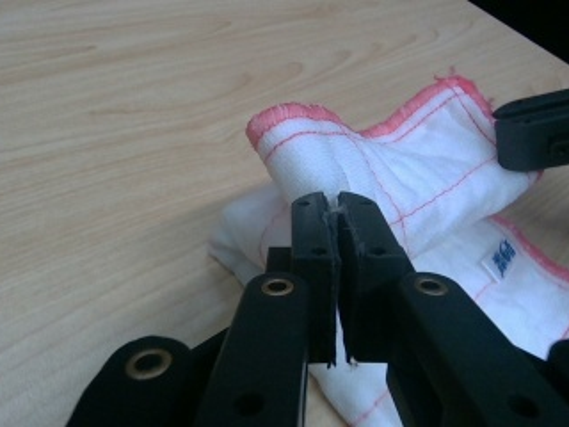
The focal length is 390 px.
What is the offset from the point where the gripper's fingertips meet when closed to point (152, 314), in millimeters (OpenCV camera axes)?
(-62, 30, 32)

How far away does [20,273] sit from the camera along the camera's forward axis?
0.145 m

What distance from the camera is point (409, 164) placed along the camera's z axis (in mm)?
150

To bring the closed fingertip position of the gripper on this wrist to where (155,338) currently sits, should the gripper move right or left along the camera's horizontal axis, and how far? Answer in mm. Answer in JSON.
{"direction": "left", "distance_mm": 34}

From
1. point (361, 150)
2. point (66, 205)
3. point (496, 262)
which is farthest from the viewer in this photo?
point (496, 262)

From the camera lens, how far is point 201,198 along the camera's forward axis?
18.2cm

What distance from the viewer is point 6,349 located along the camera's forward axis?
0.424ft

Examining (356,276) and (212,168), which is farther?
(212,168)

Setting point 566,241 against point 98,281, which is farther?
point 566,241

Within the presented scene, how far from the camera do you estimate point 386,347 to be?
7.8cm

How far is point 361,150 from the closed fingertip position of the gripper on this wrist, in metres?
0.040

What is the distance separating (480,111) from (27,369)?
0.659 feet

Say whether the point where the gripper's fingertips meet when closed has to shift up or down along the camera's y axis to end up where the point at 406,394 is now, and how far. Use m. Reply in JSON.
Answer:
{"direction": "down", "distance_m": 0.025}

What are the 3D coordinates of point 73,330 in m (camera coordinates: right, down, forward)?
(-0.074, 0.041, 0.137)

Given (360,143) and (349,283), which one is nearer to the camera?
(349,283)

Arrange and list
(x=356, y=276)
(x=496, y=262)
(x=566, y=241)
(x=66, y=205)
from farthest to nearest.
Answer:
(x=566, y=241) → (x=496, y=262) → (x=66, y=205) → (x=356, y=276)

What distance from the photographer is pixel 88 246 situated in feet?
0.514

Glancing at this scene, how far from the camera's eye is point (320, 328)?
3.03 inches

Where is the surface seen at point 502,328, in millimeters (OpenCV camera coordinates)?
(97, 51, 168)

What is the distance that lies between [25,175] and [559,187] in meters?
0.299

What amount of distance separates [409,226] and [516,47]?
13.56 inches

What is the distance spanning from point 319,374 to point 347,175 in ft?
0.227

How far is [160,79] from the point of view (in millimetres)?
230

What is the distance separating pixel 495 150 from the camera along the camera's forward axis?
17.0 centimetres

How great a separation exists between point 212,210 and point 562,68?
37.6cm

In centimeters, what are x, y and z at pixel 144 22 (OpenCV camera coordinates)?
(-9.5, -13.1, 26.5)

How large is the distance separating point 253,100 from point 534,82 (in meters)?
0.258
